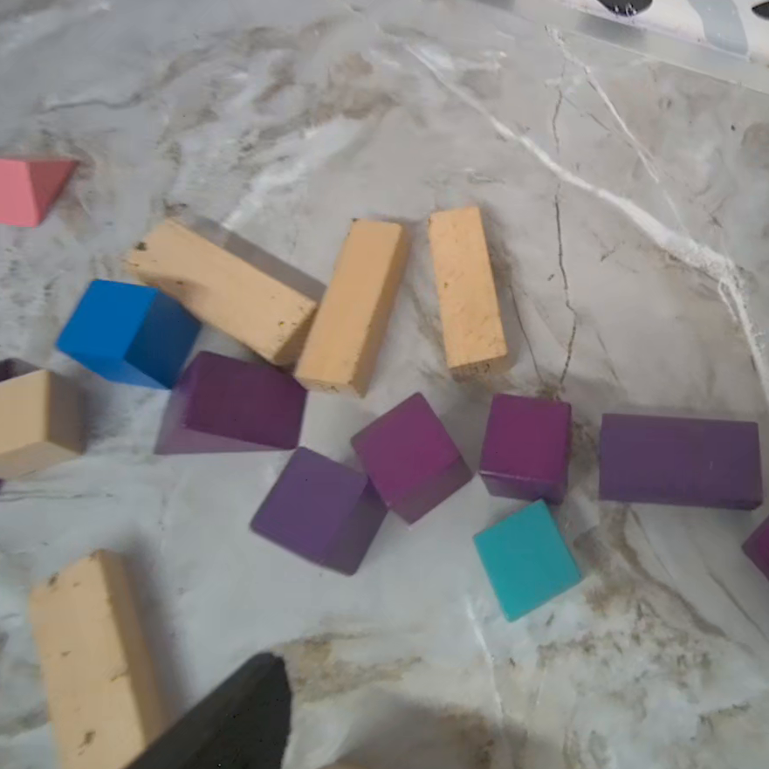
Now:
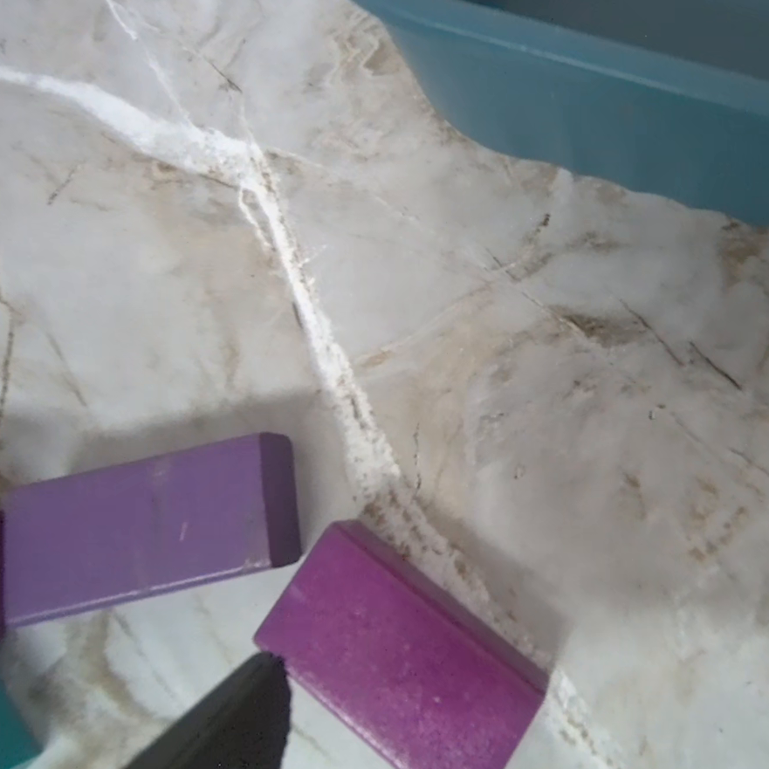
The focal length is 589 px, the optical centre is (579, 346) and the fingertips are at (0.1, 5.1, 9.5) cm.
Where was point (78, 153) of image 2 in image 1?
[620, 236]
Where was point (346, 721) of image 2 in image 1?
out of view
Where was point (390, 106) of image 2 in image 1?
out of view
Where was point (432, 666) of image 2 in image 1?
out of view
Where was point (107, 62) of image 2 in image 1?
[640, 190]
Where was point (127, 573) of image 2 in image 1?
[672, 483]
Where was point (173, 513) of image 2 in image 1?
[704, 454]
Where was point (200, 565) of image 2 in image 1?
[716, 489]
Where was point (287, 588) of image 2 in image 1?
[766, 520]
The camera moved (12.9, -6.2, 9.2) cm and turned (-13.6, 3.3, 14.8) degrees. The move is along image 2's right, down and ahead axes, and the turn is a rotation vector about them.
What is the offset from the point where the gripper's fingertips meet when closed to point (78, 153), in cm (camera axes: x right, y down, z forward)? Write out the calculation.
In image 1: (620, 236)
Lens distortion: small
Without the rotation = (620, 236) rotated by (13.6, -3.3, -14.8) degrees = (537, 80)
Disparity in x = 537 - 78 = 459 px
Pixels from centre = 537 - 579 = -42 px
Depth = (focal length × move right - pixels from centre × move ahead) / disparity = (589 × 12.9 - (-42) × 9.2) / 459 = (7598.1 - (-386.4)) / 459 = 7984.5 / 459 = 17.4 cm
Right of the camera ≈ -14.8 cm
Down from the camera ≈ -5.3 cm
From the fingertips = (right, down, depth) - fingertips = (-14.8, -5.3, 17.4) - (0.1, 5.1, 9.5) = (-14.9, -10.4, 7.9) cm
If I closed now, would that point be between the fingertips? no
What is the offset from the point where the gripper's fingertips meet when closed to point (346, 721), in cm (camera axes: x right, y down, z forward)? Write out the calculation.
In image 1: out of view, so can't triangulate
Depth by eye ≈ 12.8 cm
Right of the camera ≈ -5.1 cm
Down from the camera ≈ 7.6 cm
From the fingertips = (right, down, depth) - fingertips = (-5.1, 7.6, 12.8) - (0.1, 5.1, 9.5) = (-5.2, 2.5, 3.3) cm
If I closed now, would that point be between the fingertips? no
